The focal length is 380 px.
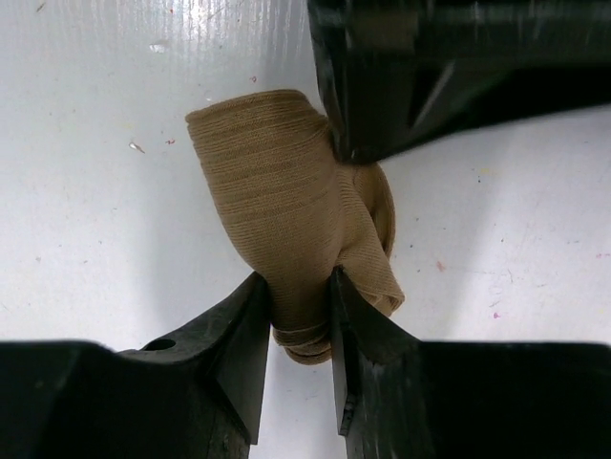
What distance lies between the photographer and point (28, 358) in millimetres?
34

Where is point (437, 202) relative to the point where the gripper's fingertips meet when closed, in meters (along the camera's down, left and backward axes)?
(-0.030, -0.061, -0.018)

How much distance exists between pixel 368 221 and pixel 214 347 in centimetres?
8.1

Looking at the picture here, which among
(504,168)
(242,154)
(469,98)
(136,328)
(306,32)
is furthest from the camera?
(136,328)

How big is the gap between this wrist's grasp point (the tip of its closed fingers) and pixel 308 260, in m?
0.028

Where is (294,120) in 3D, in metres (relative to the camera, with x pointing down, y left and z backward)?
(-0.032, 0.006, -0.113)

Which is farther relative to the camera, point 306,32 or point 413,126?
point 306,32

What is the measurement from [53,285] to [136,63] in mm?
111

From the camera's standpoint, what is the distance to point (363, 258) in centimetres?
13.7

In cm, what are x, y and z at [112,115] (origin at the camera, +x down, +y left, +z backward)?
(-4.6, 8.2, -15.2)

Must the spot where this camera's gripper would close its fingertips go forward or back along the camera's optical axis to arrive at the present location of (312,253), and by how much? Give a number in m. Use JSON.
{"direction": "back", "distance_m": 0.027}

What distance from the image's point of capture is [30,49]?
0.143 meters

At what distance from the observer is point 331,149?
0.122m

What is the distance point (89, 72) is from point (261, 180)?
93 mm

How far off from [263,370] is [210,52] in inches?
4.70

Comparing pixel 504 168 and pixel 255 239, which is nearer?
pixel 255 239

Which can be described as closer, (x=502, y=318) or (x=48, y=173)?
(x=48, y=173)

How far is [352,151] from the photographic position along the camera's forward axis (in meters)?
0.117

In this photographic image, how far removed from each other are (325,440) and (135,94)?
202 millimetres

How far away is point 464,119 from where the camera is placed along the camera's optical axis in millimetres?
97

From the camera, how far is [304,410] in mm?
206

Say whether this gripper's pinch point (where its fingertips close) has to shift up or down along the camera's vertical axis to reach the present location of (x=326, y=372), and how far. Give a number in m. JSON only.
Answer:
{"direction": "down", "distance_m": 0.058}

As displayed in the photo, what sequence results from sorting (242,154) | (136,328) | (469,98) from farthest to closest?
1. (136,328)
2. (242,154)
3. (469,98)

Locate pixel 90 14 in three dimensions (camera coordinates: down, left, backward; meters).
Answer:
(-0.080, 0.084, -0.140)

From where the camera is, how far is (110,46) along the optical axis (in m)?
0.143

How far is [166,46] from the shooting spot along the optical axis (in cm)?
14.4

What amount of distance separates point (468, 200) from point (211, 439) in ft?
0.462
